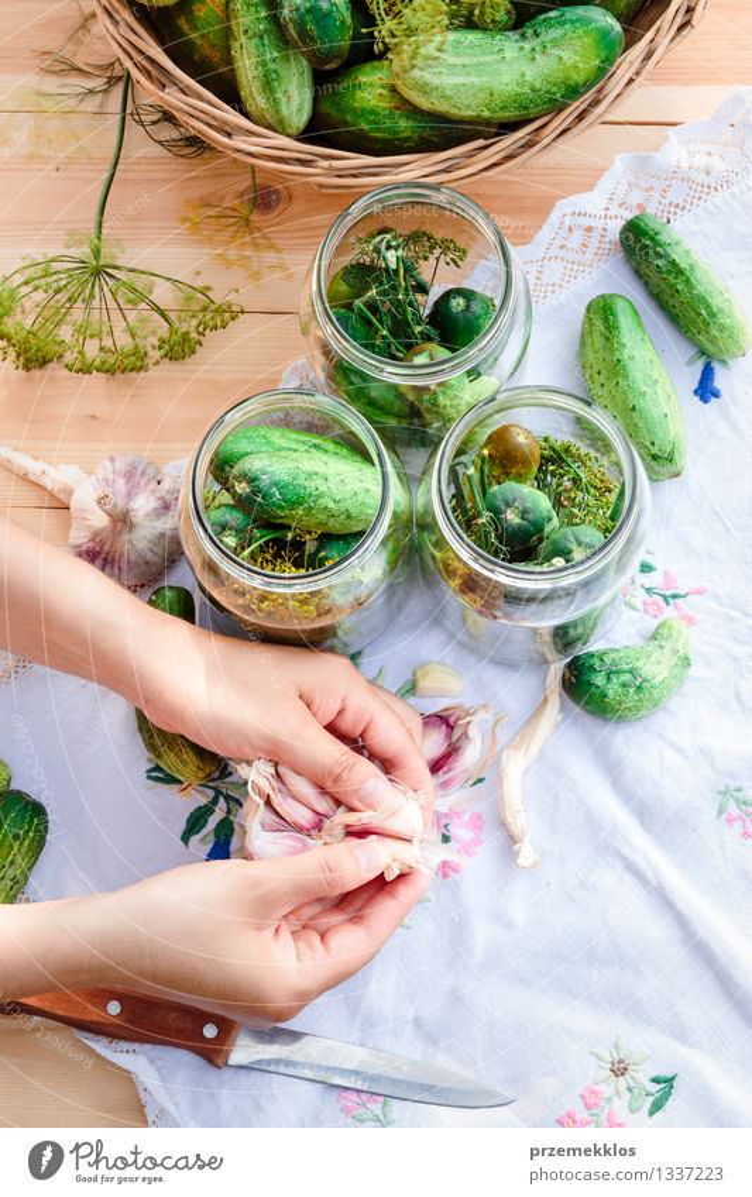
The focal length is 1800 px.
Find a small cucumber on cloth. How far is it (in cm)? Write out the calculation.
Position in the image: (632, 382)
Edges: (596, 296), (675, 477)
Size in pixels = sqrt((675 - 596)^2 + (477 - 296)^2) = 197 px
Actual size ≈ 9.4 cm
Distance from the camera = focal length * actual size / size in pixels = 1800 * 9.4 / 197 = 85.9 cm
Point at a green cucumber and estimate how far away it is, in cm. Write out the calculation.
Position in the image: (174, 742)
Edges: (168, 587), (184, 787)
Size in pixels = sqrt((184 - 168)^2 + (787 - 587)^2) = 201 px
Actual size ≈ 9.6 cm
Distance from the camera = focal length * actual size / size in pixels = 1800 * 9.6 / 201 = 86.0 cm
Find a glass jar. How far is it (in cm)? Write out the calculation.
Position in the image: (528, 590)
Edges: (505, 660), (559, 392)
Size in pixels = sqrt((559 - 505)^2 + (660 - 392)^2) = 273 px
Actual size ≈ 12.4 cm
Distance from the camera = focal length * actual size / size in pixels = 1800 * 12.4 / 273 = 81.8 cm
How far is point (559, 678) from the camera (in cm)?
87.0
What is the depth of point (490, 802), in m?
0.874
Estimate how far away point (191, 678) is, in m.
0.840
